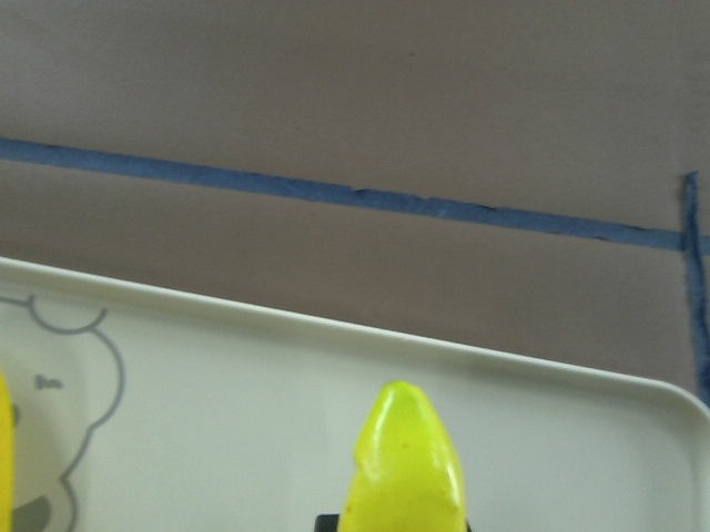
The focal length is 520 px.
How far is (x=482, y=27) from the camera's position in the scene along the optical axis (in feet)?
0.879

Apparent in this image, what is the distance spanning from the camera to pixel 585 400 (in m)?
0.221

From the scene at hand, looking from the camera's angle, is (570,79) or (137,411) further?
(570,79)

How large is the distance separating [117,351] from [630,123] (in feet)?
0.872

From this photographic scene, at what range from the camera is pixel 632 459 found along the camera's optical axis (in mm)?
218

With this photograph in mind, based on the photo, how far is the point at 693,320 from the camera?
241 millimetres

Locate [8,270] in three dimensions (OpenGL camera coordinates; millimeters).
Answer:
(-139, -1, -205)

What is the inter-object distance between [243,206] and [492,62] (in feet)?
0.480

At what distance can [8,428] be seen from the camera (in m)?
0.179

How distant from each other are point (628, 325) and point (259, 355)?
0.167m

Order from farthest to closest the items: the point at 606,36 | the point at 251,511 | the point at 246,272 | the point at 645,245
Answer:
the point at 606,36, the point at 645,245, the point at 246,272, the point at 251,511

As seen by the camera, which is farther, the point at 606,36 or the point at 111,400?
the point at 606,36

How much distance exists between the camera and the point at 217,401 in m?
0.206

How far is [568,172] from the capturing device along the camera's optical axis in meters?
0.252

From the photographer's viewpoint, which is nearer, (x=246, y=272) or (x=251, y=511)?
(x=251, y=511)

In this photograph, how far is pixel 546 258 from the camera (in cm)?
24.0

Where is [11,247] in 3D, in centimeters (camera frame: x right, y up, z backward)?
(-14.3, 0.9, -21.3)

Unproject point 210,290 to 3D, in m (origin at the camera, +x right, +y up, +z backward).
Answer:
(-0.061, -0.009, -0.218)

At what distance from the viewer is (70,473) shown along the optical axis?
7.60 inches

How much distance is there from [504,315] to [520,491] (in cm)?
7.3

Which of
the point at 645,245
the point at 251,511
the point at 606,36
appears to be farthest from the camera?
the point at 606,36

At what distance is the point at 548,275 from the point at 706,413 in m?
0.087
